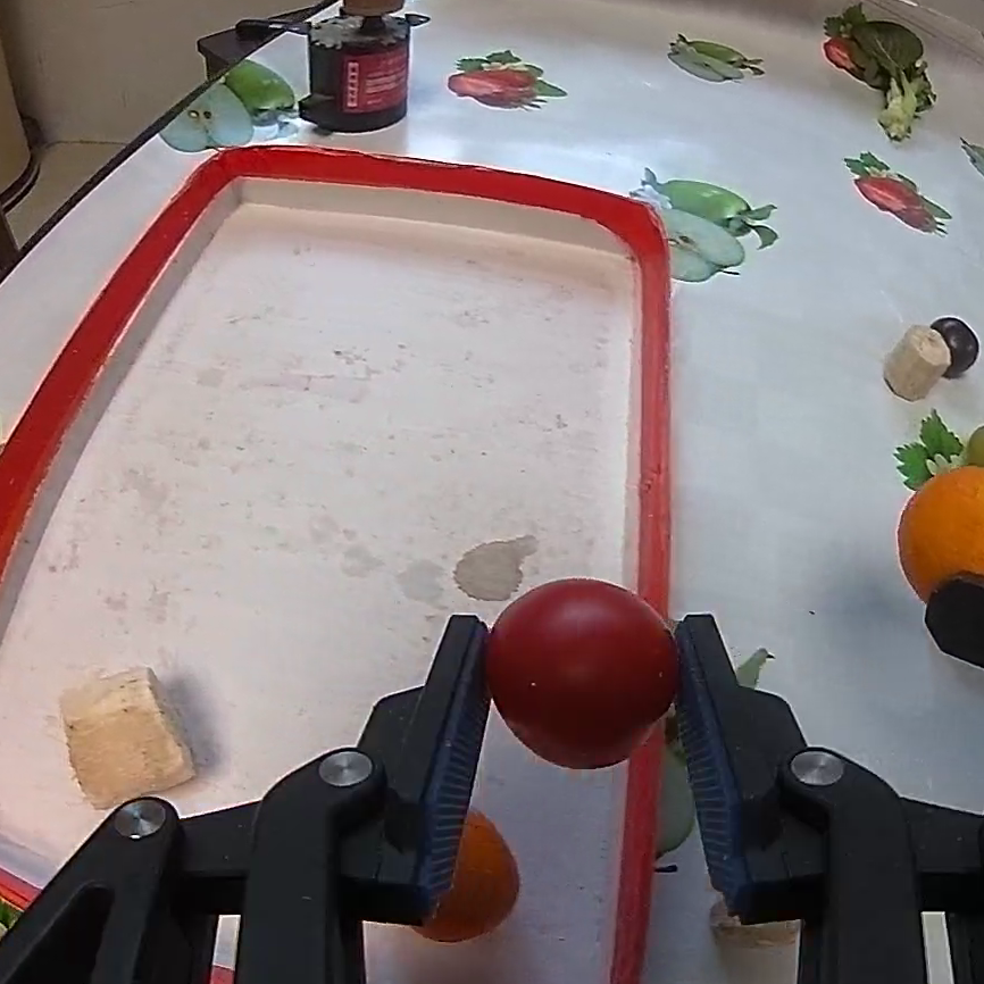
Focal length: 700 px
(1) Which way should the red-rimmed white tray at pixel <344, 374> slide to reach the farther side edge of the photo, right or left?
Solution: right
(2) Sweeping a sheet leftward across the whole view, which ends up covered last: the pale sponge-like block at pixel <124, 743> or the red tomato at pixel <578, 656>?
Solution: the pale sponge-like block
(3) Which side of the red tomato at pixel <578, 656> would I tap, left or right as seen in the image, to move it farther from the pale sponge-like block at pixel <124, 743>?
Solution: left
